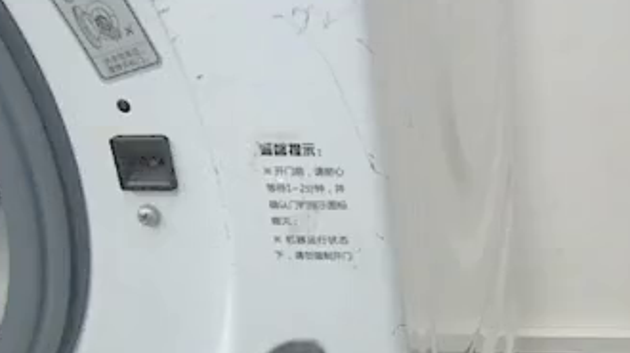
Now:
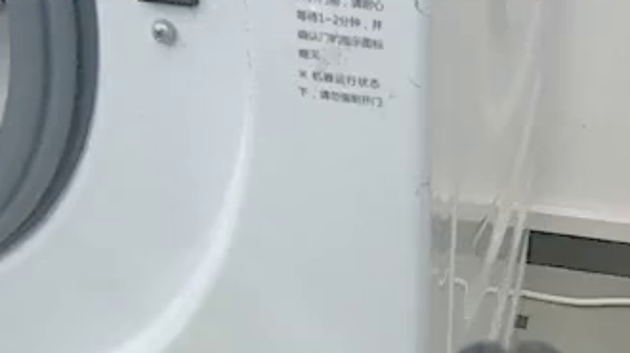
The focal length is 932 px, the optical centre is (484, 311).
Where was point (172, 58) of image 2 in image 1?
[157, 237]
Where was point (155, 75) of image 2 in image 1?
[143, 254]
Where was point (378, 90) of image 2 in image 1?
[347, 246]
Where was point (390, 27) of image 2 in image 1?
[351, 189]
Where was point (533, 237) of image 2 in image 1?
out of view
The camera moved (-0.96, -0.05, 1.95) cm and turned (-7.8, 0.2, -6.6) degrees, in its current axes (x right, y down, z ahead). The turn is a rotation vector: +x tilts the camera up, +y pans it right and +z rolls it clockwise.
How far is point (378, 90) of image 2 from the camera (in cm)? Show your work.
Same point in image 1: (347, 246)
Lens distortion: small
Without the rotation = (347, 246) rotated by (7.8, -0.2, 6.6) degrees = (357, 101)
Disparity in x = 357 − 378 = -21 px
Pixels from centre = 357 − 484 = -127 px
Depth = (focal length × move right − pixels from centre × move ahead) / disparity = (932 × (-0.96) − (-127) × 1.95) / (-21) = (-894.72 − (-247.65)) / (-21) = -647.07 / (-21) = 30.8 cm
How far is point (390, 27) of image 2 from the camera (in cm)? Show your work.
Same point in image 1: (351, 189)
Lens distortion: small
Without the rotation = (351, 189) rotated by (7.8, -0.2, 6.6) degrees = (367, 42)
Disparity in x = 367 − 390 = -23 px
Pixels from centre = 367 − 484 = -117 px
Depth = (focal length × move right − pixels from centre × move ahead) / disparity = (932 × (-0.96) − (-117) × 1.95) / (-23) = (-894.72 − (-228.15)) / (-23) = -666.57 / (-23) = 29.0 cm
